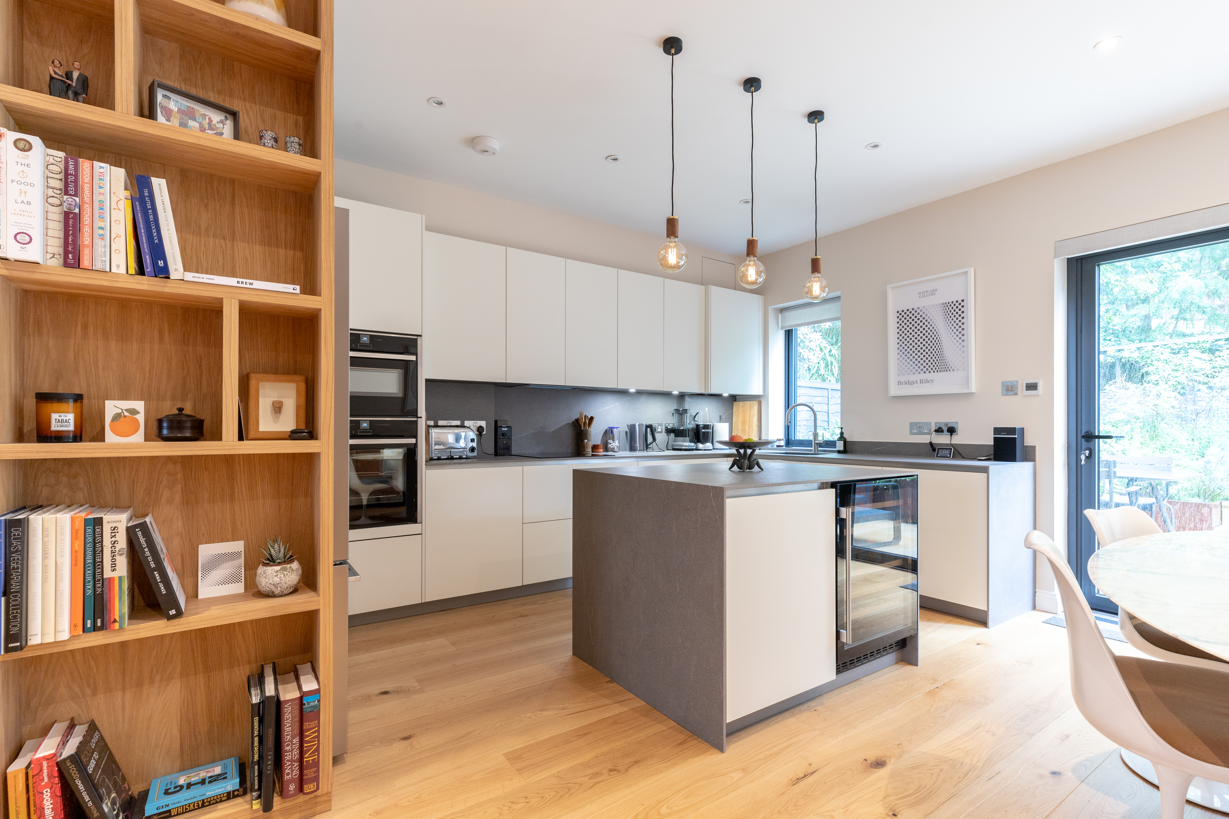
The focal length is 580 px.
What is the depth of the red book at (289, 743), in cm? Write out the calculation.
Opposite edges: (289, 673), (290, 798)
Real span ≈ 33.7 cm
Apparent span = √((290 − 289)² + (798 − 673)²) = 125 px
Depth = focal length × real span / apparent span = 580 × 33.7 / 125 = 156.4 cm
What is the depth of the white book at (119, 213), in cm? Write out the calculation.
Opposite edges: (119, 167), (119, 273)
Real span ≈ 25.2 cm
Apparent span = 273 − 167 = 106 px
Depth = focal length × real span / apparent span = 580 × 25.2 / 106 = 137.9 cm
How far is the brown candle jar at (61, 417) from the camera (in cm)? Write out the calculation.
Opposite edges: (58, 392), (58, 442)
Real span ≈ 11.7 cm
Apparent span = 442 − 392 = 50 px
Depth = focal length × real span / apparent span = 580 × 11.7 / 50 = 135.7 cm
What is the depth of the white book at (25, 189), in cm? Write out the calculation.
Opposite edges: (25, 134), (24, 261)
Real span ≈ 27.6 cm
Apparent span = √((25 − 24)² + (261 − 134)²) = 127 px
Depth = focal length × real span / apparent span = 580 × 27.6 / 127 = 126.0 cm
